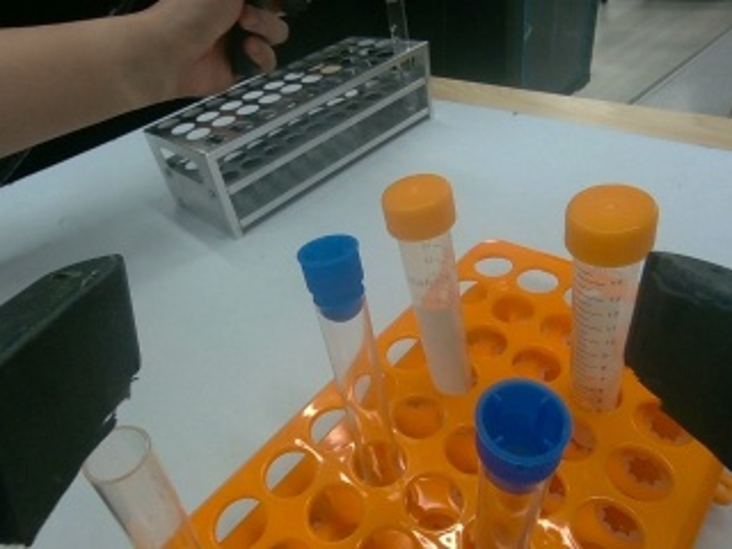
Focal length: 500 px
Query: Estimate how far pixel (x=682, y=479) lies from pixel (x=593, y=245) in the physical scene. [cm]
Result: 8.4 centimeters.
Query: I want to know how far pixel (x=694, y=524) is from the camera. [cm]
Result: 14.3 centimeters.
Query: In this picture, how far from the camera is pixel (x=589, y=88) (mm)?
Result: 2192 millimeters.
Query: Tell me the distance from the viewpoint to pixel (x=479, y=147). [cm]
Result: 43.6 centimeters.
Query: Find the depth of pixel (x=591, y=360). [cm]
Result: 15.7 centimeters.
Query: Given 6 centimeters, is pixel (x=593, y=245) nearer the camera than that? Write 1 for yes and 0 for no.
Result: 0
